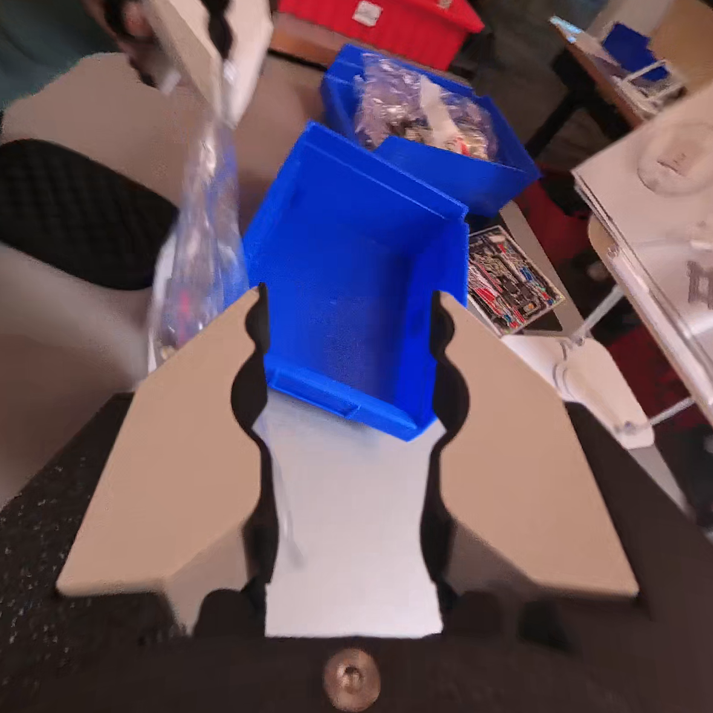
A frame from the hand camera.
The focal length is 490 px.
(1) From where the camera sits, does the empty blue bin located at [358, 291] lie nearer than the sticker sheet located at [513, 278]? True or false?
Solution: true
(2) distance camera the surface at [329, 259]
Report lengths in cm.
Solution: Roughly 57.5 cm.
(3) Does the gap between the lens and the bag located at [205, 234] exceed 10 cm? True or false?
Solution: true
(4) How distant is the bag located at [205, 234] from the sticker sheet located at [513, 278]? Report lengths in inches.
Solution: About 23.3 in apart.
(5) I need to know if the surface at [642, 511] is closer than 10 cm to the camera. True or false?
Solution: true
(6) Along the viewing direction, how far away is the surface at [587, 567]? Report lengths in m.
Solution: Its depth is about 0.065 m.
